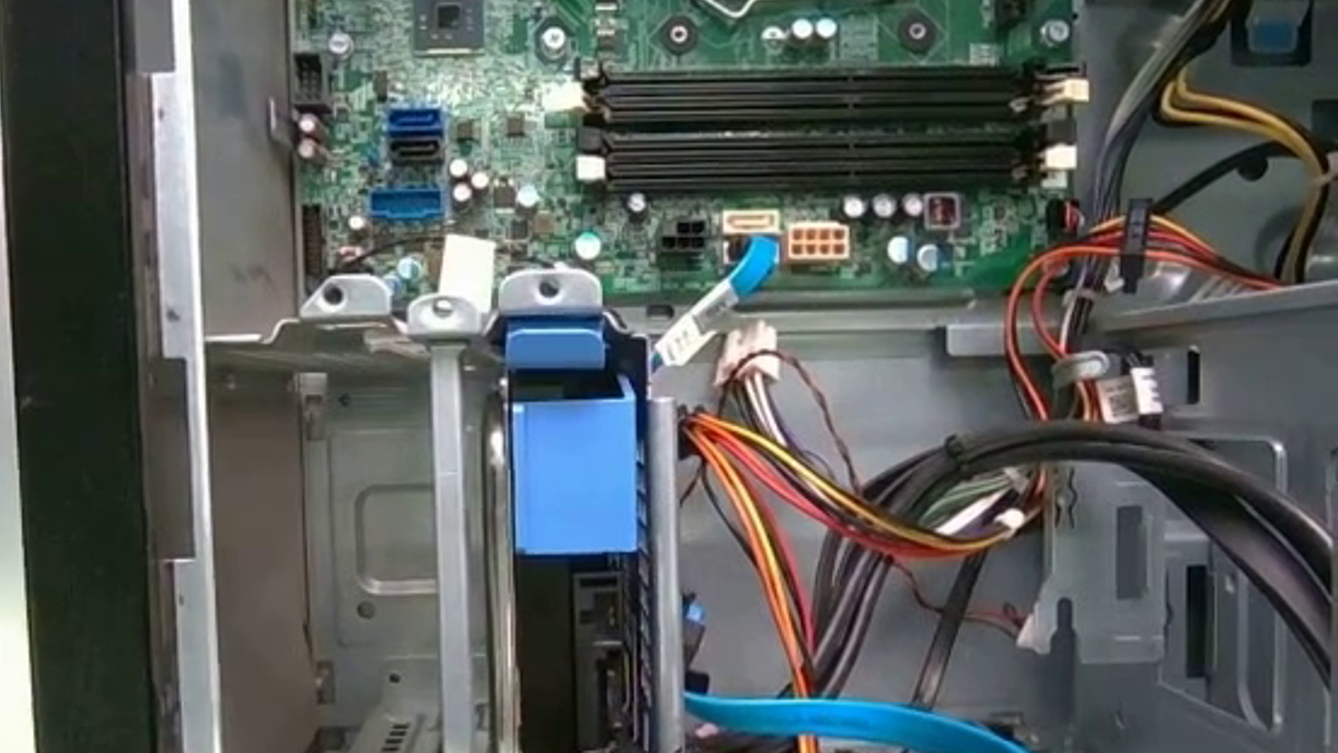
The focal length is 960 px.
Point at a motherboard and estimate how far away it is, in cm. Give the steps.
Pixel: (615, 61)
Endpoints: (296, 75), (1075, 75)
Span in the image = 1075 − 296 = 779 px
Real span ≈ 23.9 cm
Depth = focal length × real span ÷ span in the image = 960 × 23.9 ÷ 779 = 29.5 cm
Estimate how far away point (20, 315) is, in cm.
14.5
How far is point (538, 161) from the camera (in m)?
0.30
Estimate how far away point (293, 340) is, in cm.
17.8
